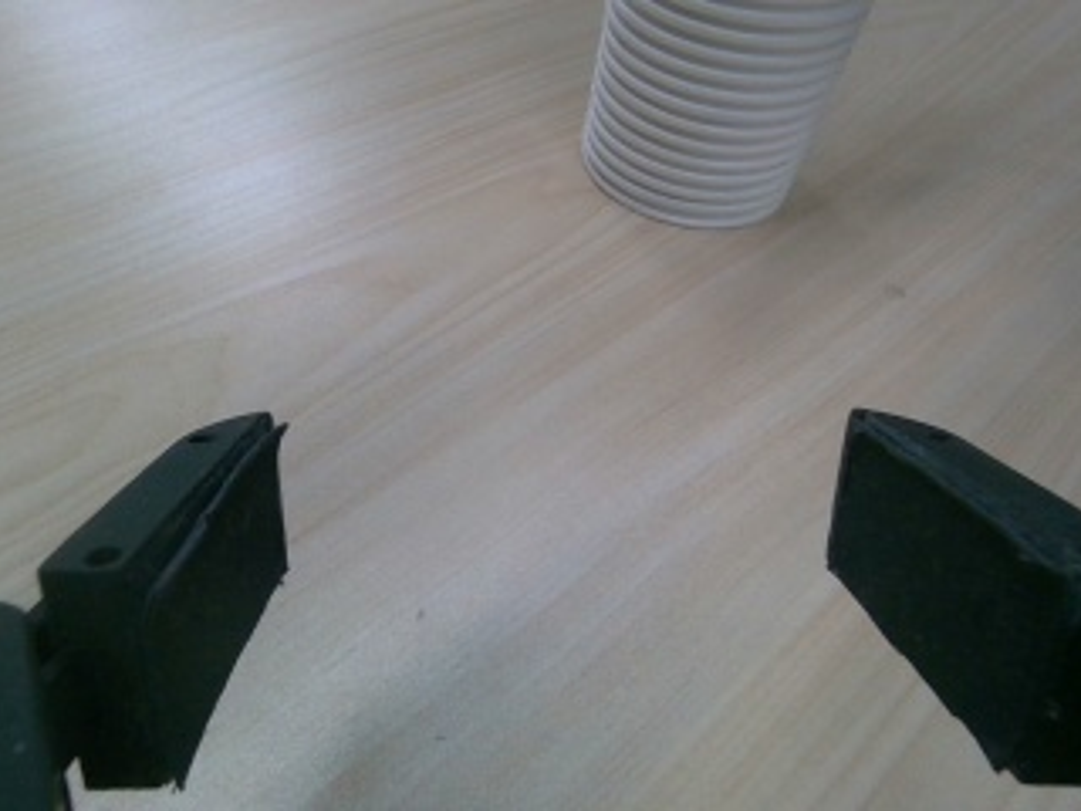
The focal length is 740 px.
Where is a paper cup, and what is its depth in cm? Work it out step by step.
Position in the image: (717, 72)
Edge pixels: (589, 113), (819, 113)
Span in the image = 819 - 589 = 230 px
Real span ≈ 6.8 cm
Distance from the camera = focal length × real span / span in the image = 740 × 6.8 / 230 = 21.9 cm
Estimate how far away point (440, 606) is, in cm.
15.4
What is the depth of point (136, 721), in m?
0.067
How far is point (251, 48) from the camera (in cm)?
28.8
